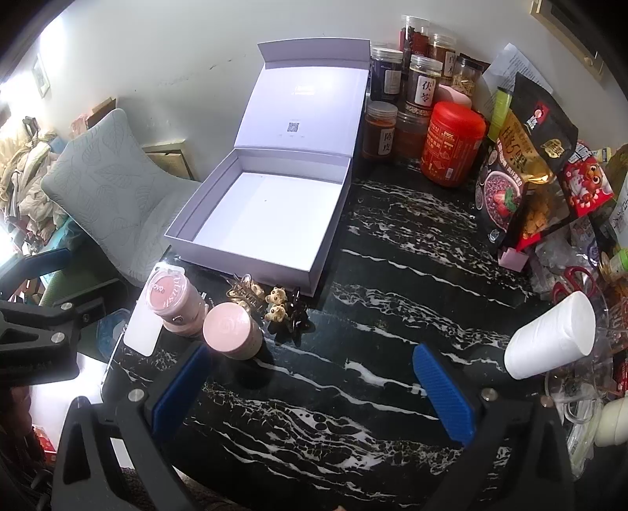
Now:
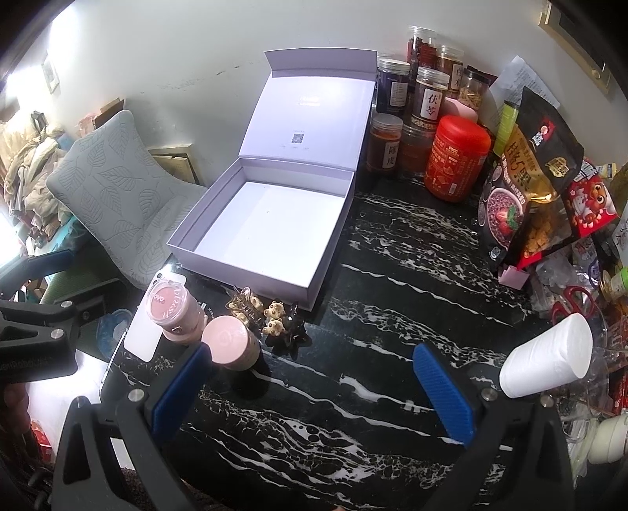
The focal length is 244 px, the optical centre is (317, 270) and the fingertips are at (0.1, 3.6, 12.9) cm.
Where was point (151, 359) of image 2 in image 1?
[152, 353]
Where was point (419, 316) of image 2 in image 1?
[421, 299]
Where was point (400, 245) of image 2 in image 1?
[400, 229]
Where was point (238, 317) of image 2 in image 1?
[240, 304]
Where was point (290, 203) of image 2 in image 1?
[287, 191]
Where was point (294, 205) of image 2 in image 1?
[292, 192]
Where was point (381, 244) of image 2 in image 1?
[380, 228]
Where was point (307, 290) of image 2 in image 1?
[308, 274]
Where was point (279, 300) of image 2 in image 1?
[280, 286]
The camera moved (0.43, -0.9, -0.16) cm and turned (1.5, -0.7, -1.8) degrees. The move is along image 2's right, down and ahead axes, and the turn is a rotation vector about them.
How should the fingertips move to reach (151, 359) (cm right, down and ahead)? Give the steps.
Match in image 1: (152, 353)
Lens distortion: too large to triangulate
Depth ≈ 24.8 cm
Right of the camera ≈ -21.7 cm
Down from the camera ≈ 11.6 cm
Offset = (right, down, depth) − fingertips = (-21.7, 11.6, 24.8) − (0.1, 3.6, 12.9) = (-21.8, 8.0, 11.9) cm
Between the fingers? no
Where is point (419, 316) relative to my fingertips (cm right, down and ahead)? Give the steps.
Match in image 1: (421, 299)
Lens distortion: small
Without the rotation = (421, 299) rotated by (-1.5, 0.7, 1.8) degrees = (424, 309)
Shift in y = 309 − 316 = -7 px, too small to triangulate
Depth ≈ 24.6 cm
Right of the camera ≈ 11.0 cm
Down from the camera ≈ 5.0 cm
Offset = (right, down, depth) − fingertips = (11.0, 5.0, 24.6) − (0.1, 3.6, 12.9) = (10.9, 1.4, 11.7) cm
Between the fingers? no
